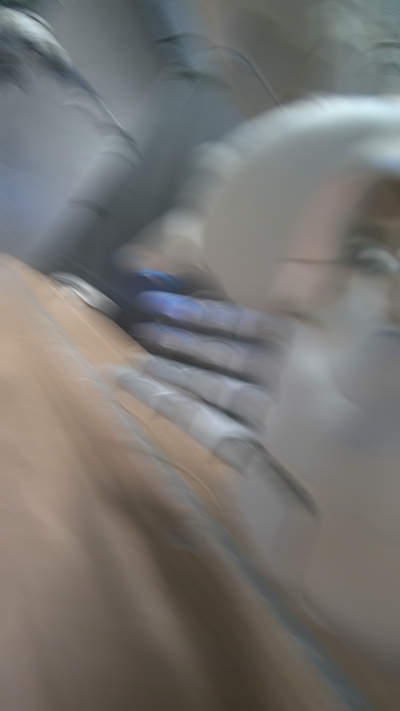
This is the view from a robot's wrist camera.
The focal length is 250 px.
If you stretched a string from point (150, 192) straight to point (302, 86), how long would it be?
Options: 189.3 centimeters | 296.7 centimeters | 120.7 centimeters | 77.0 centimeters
77.0 centimeters
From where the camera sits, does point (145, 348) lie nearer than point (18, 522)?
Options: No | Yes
No
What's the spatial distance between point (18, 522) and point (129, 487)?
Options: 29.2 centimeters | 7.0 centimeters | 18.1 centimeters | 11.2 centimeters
7.0 centimeters
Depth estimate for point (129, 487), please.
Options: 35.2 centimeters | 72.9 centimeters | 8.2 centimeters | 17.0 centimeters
17.0 centimeters
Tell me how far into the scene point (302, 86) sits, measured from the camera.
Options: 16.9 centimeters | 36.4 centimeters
16.9 centimeters
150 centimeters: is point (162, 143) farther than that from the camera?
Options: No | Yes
No
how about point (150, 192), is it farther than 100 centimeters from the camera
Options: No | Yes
No
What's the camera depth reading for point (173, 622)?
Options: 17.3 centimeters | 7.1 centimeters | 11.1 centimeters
11.1 centimeters
